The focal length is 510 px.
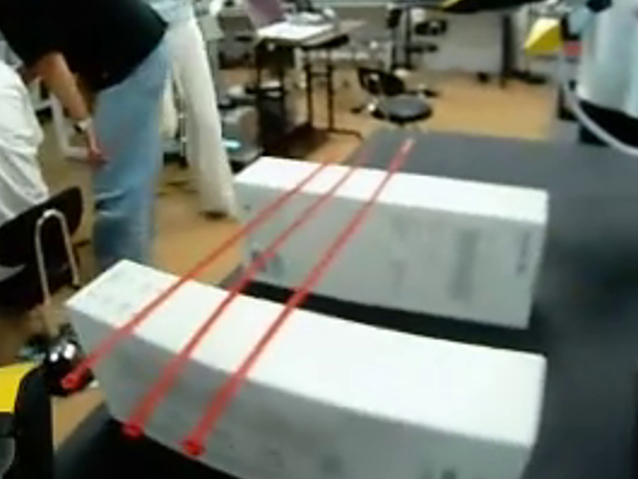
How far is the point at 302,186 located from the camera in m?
0.449

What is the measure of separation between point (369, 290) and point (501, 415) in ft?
0.853

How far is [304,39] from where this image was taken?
7.538 ft

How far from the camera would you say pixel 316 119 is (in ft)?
11.622

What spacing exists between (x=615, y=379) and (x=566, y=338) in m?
0.063

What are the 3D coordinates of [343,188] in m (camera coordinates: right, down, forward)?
(0.021, -0.044, 0.441)

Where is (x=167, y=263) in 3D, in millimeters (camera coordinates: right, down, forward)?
(-615, 110, 2020)

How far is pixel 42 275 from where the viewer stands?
1.169 metres

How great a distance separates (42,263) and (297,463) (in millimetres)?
1116

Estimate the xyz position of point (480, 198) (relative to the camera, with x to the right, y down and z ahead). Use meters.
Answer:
(0.134, -0.032, 0.409)

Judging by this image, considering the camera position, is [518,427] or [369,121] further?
[369,121]

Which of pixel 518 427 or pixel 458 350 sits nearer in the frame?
pixel 518 427

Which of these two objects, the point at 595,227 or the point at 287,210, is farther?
the point at 595,227

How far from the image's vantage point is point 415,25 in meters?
3.793

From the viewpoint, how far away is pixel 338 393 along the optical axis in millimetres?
234

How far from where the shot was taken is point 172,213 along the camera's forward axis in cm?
240.9

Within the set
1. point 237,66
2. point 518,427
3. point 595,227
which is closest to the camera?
point 518,427

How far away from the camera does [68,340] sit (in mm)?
1485

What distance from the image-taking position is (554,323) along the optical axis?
0.425 meters

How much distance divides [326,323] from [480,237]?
177 mm

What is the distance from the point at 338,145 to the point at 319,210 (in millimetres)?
2736

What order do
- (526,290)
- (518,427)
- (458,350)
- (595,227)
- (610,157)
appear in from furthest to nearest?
(610,157)
(595,227)
(526,290)
(458,350)
(518,427)

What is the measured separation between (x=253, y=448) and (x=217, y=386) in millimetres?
51
